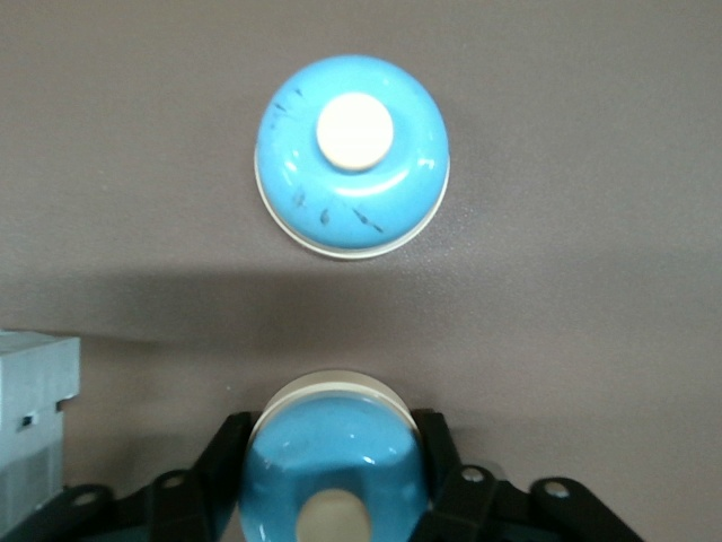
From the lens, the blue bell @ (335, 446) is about 12.4 cm away.
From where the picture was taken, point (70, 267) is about 15.0 cm away.
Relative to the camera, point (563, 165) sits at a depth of 15.5 cm.
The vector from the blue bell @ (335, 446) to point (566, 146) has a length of 12.8 cm.
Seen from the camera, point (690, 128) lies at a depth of 15.7 cm.
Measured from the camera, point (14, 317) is 14.9 cm away.
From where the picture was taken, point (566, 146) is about 15.5 cm away.
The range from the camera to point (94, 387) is 15.0 cm.
